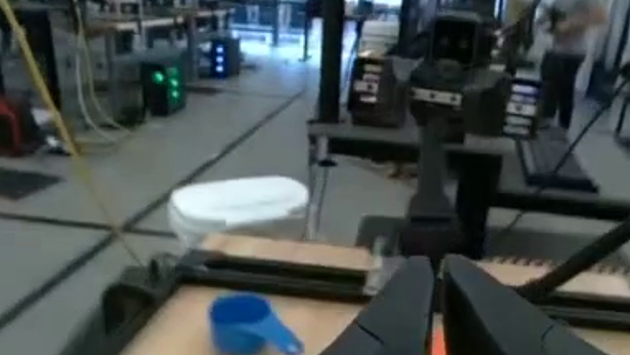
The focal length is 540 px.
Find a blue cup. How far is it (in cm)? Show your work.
Pixel: (246, 324)
Edge pixels: (209, 324), (285, 326)
Span in the image = sqrt((285 - 209)**2 + (326 - 324)**2) = 76 px
Physical span ~ 9.4 cm
Distance = focal length * physical span / span in the image = 540 * 9.4 / 76 = 66.8 cm
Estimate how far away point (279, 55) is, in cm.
556.8
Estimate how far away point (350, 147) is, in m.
1.19
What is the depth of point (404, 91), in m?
0.51
